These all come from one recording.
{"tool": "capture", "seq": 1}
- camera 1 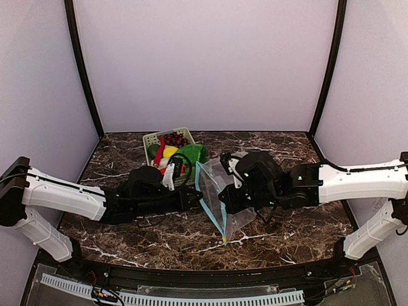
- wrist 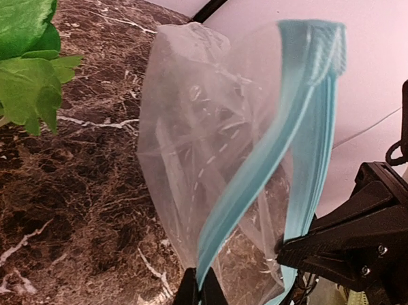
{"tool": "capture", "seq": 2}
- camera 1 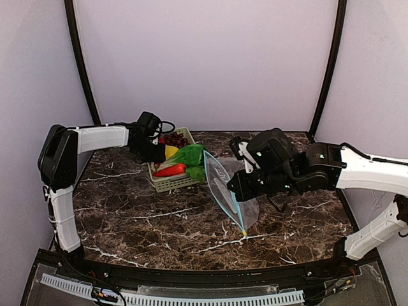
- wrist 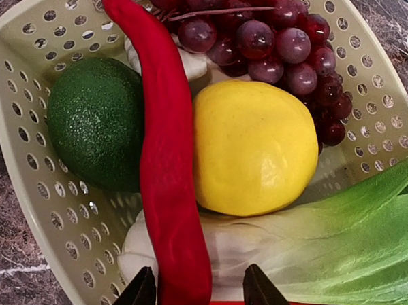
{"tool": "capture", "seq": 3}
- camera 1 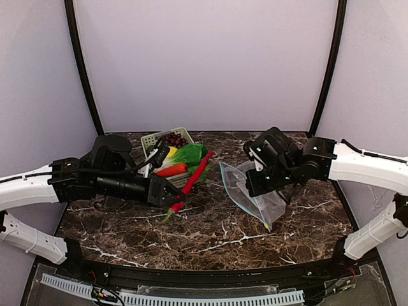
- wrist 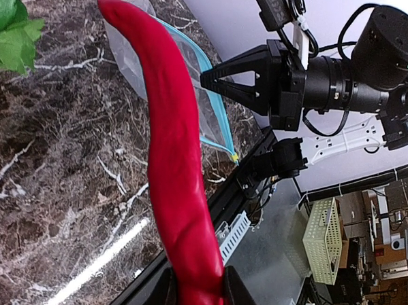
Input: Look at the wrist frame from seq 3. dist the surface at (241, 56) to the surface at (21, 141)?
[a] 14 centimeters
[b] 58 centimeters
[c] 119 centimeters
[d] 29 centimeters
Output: [d]
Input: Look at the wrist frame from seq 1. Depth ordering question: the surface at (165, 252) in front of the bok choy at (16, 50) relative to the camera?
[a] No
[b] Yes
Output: [a]
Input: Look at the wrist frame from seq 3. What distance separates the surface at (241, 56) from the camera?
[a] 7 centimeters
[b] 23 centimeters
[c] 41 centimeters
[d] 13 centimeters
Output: [b]
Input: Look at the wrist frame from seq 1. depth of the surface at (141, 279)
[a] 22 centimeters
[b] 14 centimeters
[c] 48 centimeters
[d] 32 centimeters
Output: [a]
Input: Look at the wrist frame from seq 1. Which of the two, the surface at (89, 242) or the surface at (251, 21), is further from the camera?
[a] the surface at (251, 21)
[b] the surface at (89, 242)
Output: [a]
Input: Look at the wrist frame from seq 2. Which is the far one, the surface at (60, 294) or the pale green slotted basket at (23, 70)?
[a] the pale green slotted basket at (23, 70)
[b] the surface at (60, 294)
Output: [b]
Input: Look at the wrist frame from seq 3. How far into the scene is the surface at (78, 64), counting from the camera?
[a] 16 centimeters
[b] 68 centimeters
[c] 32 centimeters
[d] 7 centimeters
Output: [c]
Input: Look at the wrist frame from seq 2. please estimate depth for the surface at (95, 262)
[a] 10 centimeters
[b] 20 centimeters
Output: [a]
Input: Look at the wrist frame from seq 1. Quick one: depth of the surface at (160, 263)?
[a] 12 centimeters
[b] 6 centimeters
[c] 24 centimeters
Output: [c]
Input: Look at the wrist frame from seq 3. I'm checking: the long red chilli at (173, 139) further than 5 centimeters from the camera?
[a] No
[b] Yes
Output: [b]
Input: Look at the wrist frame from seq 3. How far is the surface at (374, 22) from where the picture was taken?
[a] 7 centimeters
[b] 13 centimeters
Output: [b]
